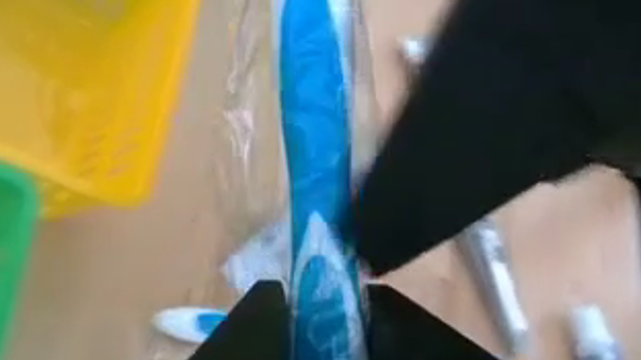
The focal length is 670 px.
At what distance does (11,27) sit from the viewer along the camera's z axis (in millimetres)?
249

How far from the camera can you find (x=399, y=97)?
0.383 metres

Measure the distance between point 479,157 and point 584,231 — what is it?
15.80 inches

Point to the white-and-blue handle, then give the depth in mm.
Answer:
(323, 311), 93 mm

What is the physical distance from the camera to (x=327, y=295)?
0.307ft

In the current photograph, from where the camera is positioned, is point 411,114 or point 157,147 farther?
point 157,147

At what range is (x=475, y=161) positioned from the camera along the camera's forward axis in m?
0.100

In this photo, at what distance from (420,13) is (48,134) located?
0.884 ft

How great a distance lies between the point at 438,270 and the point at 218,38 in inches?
6.44

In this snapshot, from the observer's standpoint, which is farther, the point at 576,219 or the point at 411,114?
the point at 576,219

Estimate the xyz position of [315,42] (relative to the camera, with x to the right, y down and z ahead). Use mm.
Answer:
(-1, -21, 103)

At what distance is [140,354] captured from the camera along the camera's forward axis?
236 millimetres

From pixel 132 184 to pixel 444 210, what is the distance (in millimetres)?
123

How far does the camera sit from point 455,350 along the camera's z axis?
0.080 m

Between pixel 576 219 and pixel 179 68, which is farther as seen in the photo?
pixel 576 219

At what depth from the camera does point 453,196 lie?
10.0cm

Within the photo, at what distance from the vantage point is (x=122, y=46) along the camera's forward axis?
268 mm

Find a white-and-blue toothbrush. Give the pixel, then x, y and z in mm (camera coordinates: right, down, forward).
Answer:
(307, 54), at (-2, -19, 102)

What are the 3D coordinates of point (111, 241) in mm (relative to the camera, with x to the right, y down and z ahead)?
(-79, 23, 245)
